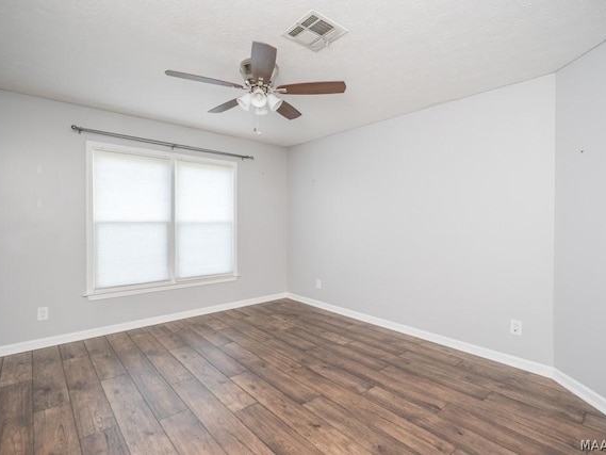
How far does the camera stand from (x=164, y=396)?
2.29m

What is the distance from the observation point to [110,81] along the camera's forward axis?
112 inches

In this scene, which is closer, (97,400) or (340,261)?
(97,400)

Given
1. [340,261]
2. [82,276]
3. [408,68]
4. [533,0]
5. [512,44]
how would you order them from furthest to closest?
1. [340,261]
2. [82,276]
3. [408,68]
4. [512,44]
5. [533,0]

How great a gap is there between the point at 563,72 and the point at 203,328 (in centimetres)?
447

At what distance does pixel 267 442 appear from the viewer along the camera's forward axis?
178 cm

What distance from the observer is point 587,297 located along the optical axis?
219 cm

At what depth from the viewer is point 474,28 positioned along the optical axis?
196 cm

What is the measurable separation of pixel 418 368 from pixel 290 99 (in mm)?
2957

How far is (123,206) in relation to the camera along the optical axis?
3.70 metres

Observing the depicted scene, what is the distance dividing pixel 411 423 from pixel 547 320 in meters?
1.62

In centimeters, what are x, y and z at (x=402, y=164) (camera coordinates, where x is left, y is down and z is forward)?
(-122, -77, 361)

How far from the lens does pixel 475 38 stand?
2075 millimetres

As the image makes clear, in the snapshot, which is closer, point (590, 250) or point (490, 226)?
point (590, 250)

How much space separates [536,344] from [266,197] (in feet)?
13.1

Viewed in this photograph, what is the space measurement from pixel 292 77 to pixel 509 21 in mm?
1628

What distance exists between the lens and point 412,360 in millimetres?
2840

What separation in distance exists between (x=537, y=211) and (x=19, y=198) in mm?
5061

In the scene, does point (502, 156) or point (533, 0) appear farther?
point (502, 156)

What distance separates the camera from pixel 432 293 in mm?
3301

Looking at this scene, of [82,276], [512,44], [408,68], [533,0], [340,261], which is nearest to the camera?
[533,0]

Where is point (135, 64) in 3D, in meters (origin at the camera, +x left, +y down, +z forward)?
(1.41, -1.37, 2.53)

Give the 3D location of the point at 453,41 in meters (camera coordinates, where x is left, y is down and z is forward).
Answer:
(-1.08, -1.34, 2.11)
